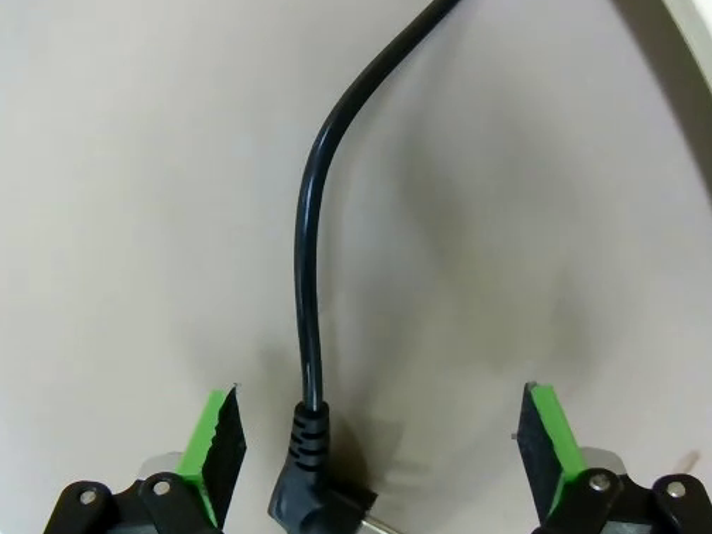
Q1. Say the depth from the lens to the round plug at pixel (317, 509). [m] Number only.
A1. 0.164

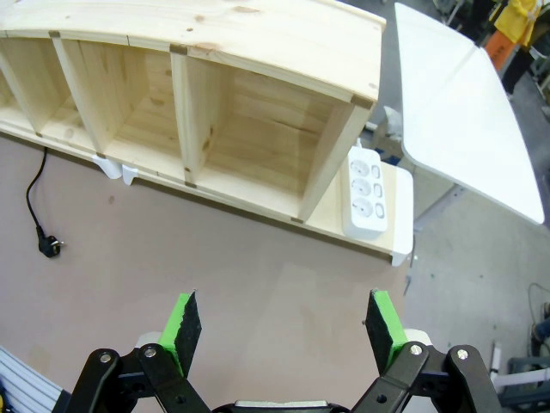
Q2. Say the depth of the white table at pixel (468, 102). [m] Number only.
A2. 0.948

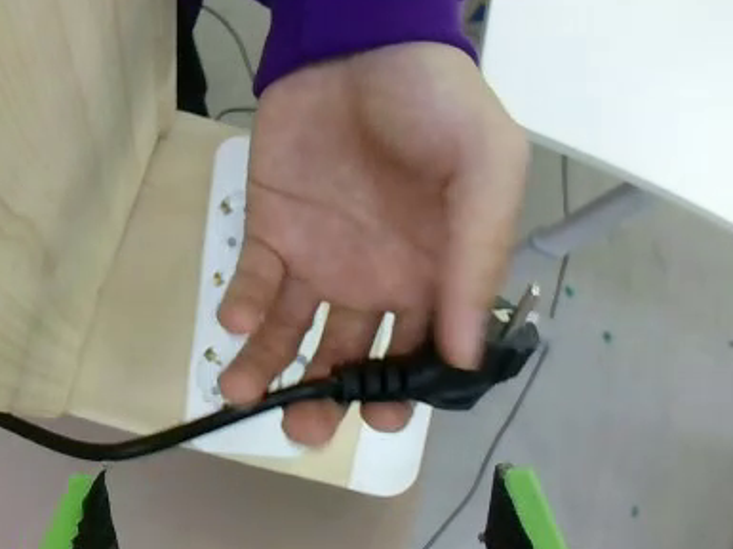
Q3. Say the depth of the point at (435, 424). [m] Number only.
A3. 1.405

